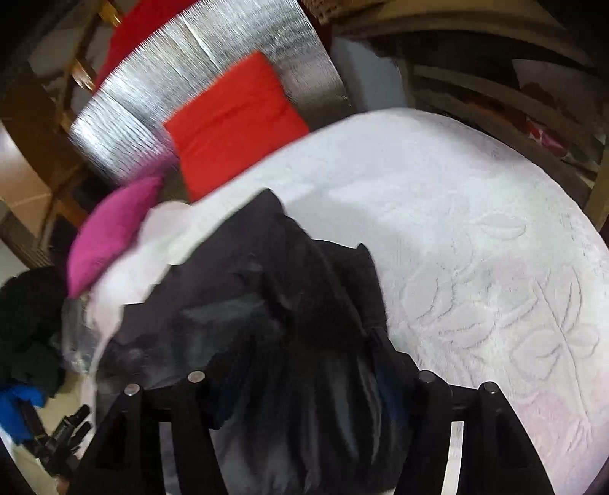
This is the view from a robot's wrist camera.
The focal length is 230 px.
What distance separates the spot at (306,181) from the camera? Report lengths in cm.

I'd estimate 34.3 cm.

Can you tell if the spot at (169,166) is more than 45 cm away from the camera?

Yes.

How far off is the spot at (306,181) from the spot at (169,166)? Report lengths in cm.

roughly 69.4 cm

For this image, determine the depth of the spot at (148,138). Report lengths in cm.

That's 60.2 cm.

How far into the scene is the spot at (193,237), counting from the camera? Report lengths in cm.

It's about 42.1 cm away.

how far away is the spot at (399,93) from the camera in this shot
Report lengths in cm.

The camera is 61.1 cm from the spot at (399,93).

